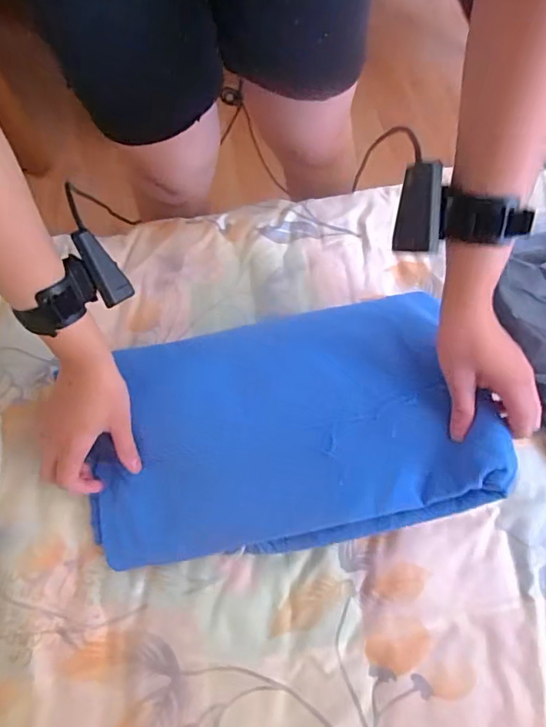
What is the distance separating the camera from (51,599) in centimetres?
50.7

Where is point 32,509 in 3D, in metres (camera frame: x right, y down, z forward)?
(-0.250, 0.153, 0.533)

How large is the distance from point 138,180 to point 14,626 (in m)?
0.621

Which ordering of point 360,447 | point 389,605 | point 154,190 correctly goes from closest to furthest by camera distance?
point 360,447 → point 389,605 → point 154,190

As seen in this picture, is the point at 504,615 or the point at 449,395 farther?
the point at 504,615

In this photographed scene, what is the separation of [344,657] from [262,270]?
435 mm

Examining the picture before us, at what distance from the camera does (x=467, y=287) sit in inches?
16.07

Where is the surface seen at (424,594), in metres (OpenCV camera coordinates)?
(0.149, 0.226, 0.501)

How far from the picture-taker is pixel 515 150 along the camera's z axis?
1.167 feet

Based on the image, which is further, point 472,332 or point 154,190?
point 154,190

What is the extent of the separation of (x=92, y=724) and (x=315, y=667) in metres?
0.215

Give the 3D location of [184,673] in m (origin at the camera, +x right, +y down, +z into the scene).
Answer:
(-0.083, 0.292, 0.482)

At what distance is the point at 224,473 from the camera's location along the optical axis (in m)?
0.498

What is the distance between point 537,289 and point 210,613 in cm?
48.1

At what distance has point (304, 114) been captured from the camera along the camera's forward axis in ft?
2.160

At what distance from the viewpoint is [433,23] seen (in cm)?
134.8

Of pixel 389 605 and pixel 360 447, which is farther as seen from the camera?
pixel 389 605

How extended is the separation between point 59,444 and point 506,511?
1.456ft

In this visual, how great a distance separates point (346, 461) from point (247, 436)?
0.105m

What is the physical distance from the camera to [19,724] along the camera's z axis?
0.469m

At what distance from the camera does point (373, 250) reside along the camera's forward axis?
64.2 centimetres

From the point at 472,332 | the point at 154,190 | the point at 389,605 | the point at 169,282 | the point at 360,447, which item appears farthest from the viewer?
the point at 154,190

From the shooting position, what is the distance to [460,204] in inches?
15.38
